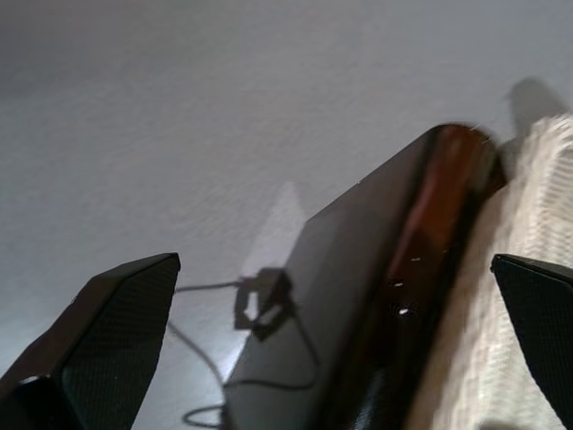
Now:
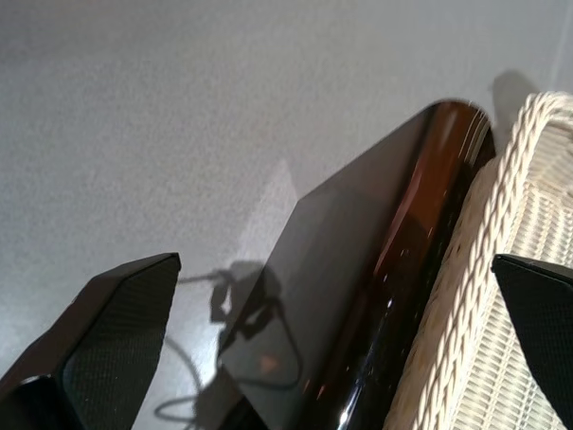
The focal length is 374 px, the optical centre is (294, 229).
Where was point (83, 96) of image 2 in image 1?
[88, 124]
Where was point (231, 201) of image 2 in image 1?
[236, 226]
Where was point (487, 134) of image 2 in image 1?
[495, 160]
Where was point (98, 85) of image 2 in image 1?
[102, 113]
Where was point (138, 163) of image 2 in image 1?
[142, 189]
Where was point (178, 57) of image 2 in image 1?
[181, 81]
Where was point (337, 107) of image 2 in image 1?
[344, 125]
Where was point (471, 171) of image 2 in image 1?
[478, 202]
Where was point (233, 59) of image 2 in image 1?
[236, 80]
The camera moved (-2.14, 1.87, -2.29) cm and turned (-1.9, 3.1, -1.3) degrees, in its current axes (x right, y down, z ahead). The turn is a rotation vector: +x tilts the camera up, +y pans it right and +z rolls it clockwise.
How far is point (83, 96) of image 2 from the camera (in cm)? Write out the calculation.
Same point in image 1: (88, 124)
Lens distortion: small
With the camera's turn undone = (88, 124) rotated by (1.9, -3.1, 1.3) degrees = (61, 102)
Parallax in x = 61 − 83 = -22 px
Pixels from centre = 61 − 294 = -233 px
Depth = (focal length × move right − pixels from centre × move ahead) / parallax = (374 × (-2.14) − (-233) × (-2.29)) / (-22) = (-800.36 − 533.57) / (-22) = -1333.93 / (-22) = 60.6 cm
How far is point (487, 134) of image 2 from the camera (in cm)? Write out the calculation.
Same point in image 1: (495, 160)
Lens distortion: small
With the camera's turn undone = (495, 160) rotated by (1.9, -3.1, 1.3) degrees = (472, 153)
Parallax in y = 153 − 134 = 19 px
Pixels from centre = 153 − 229 = -76 px
Depth = (focal length × move down − pixels from centre × move ahead) / parallax = (374 × 1.87 − (-76) × (-2.29)) / 19 = (699.38 − 174.04) / 19 = 525.34 / 19 = 27.6 cm
